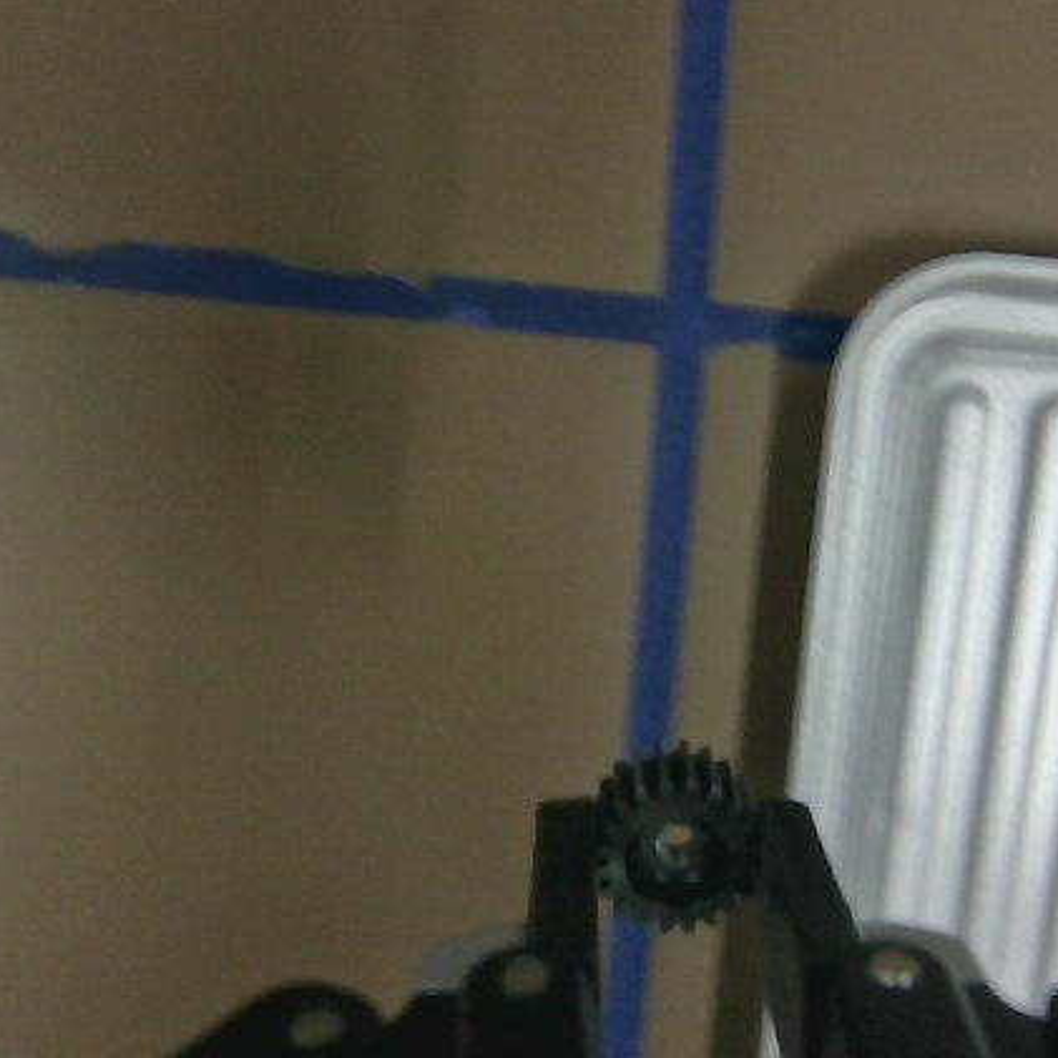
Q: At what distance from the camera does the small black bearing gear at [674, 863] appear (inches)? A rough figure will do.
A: Maybe 6 inches.
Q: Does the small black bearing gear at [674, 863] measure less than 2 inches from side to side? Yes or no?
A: yes
